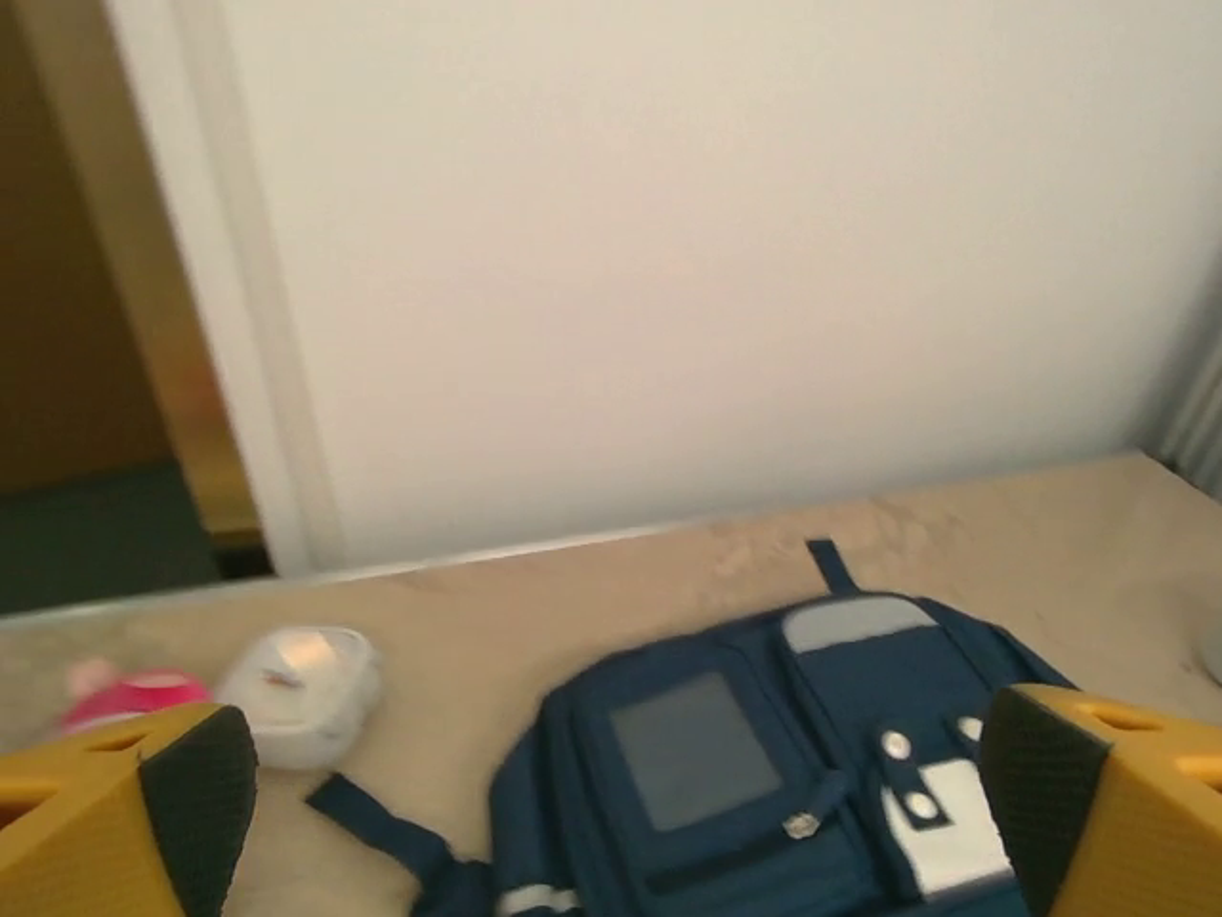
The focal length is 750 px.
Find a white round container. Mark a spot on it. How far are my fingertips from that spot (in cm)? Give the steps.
Where the fingertips would meet: at (619, 736), depth ~ 9.3 cm
White round container: at (302, 692), depth ~ 46.8 cm
Ahead = object depth - fingertip depth = 46.8 - 9.3 = 37.5 cm
Right of the fingertips ~ -19.2 cm
Down from the fingertips ~ 11.2 cm
Distance = sqrt(ahead**2 + right**2 + down**2) = sqrt(37.5**2 + (-19.2)**2 + 11.2**2) = 43.6 cm
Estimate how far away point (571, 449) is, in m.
0.675
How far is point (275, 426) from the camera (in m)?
0.591
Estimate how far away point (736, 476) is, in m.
0.744
